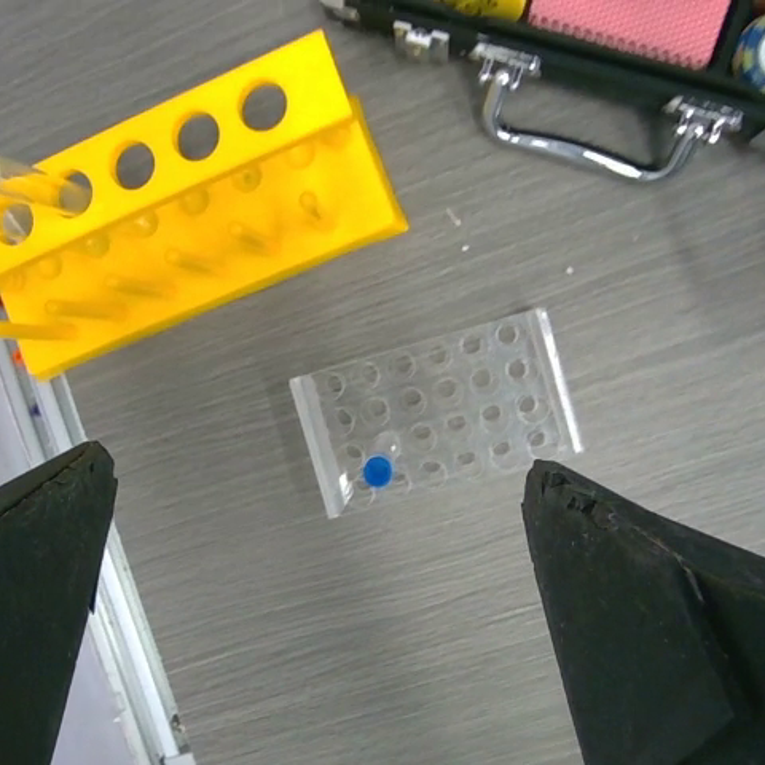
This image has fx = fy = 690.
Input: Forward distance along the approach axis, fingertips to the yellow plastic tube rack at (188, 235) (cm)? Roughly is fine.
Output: 23
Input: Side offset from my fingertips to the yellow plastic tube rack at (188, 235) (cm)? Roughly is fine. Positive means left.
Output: 7
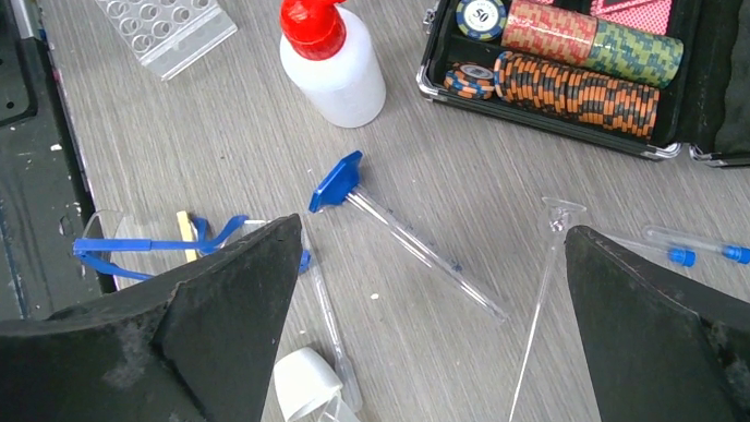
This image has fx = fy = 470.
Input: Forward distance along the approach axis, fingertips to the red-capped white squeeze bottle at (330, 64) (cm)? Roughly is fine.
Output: 15
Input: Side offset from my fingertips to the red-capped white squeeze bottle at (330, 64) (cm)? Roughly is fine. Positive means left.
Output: 6
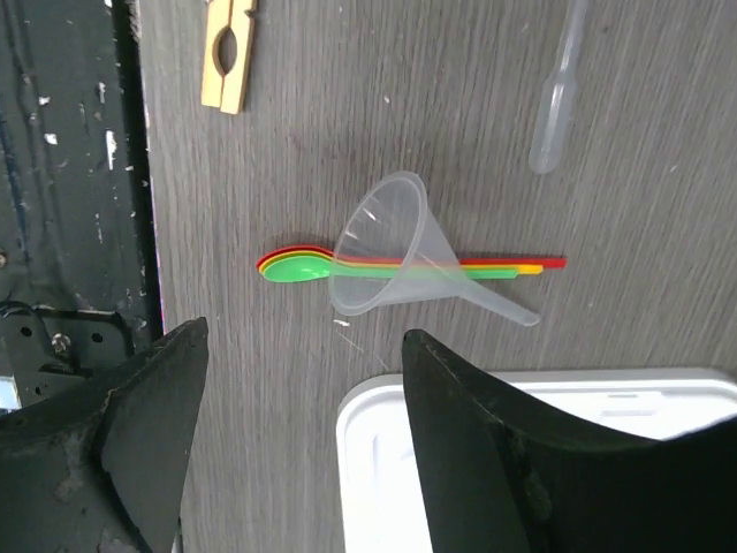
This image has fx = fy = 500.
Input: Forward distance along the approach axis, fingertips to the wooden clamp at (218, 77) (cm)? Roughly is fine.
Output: 11
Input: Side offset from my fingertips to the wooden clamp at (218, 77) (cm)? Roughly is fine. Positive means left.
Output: 4
